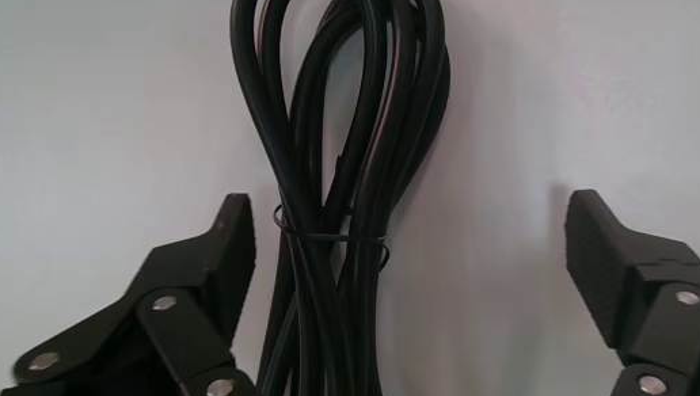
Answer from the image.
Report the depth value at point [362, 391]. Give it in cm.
16.6 centimeters
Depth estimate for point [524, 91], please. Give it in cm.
17.3 centimeters
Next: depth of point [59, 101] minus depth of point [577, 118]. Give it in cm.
2.8 centimeters
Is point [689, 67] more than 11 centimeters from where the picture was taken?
yep
